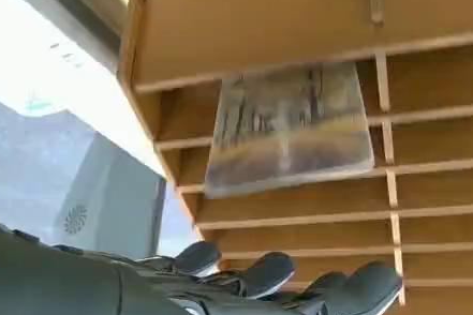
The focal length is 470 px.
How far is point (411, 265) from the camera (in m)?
0.239
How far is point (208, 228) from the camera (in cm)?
23.7
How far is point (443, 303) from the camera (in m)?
0.248
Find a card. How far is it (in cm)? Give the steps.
Location: (290, 129)
Endpoints: (213, 139), (364, 115)
Size in pixels = √((364 − 213)² + (139 − 115)²) = 153 px
Physical size ≈ 5.3 cm
Distance from the camera = focal length × physical size / size in pixels = 470 × 5.3 / 153 = 16.3 cm
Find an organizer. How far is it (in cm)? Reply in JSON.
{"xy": [444, 15], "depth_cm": 14.5}
